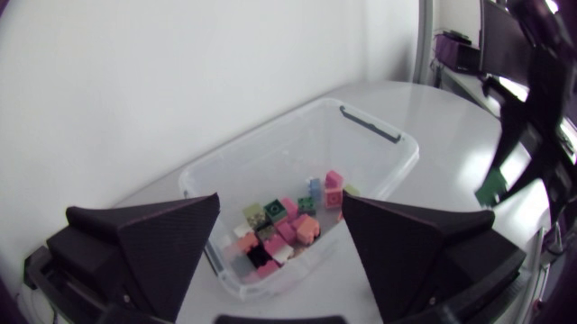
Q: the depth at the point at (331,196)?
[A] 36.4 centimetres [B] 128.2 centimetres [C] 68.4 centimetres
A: A
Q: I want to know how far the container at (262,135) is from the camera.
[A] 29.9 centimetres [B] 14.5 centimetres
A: A
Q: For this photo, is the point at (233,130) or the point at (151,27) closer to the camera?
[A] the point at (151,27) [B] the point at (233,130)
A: A
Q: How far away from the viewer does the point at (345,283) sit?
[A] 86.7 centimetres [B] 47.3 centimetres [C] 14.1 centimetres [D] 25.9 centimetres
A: D
